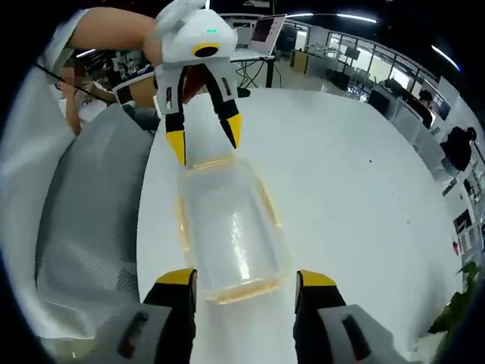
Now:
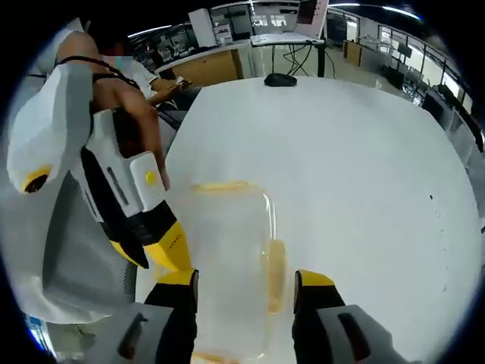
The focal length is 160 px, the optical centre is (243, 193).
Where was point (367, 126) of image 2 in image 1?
[310, 121]
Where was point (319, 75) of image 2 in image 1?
[267, 86]
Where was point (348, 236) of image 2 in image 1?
[308, 190]
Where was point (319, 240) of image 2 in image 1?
[288, 195]
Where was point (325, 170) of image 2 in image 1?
[281, 152]
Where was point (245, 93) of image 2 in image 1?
[209, 105]
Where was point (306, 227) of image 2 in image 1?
[276, 188]
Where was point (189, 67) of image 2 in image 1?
[145, 85]
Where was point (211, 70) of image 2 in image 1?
hidden
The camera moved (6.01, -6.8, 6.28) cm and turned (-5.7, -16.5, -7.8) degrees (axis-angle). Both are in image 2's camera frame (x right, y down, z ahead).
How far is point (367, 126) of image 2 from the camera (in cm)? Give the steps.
In image 1: (310, 121)
Lens distortion: too large to triangulate
Estimated depth ~ 27.1 cm
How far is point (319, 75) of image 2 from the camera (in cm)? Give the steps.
In image 1: (267, 86)
Lens distortion: too large to triangulate
Estimated depth ~ 57.6 cm
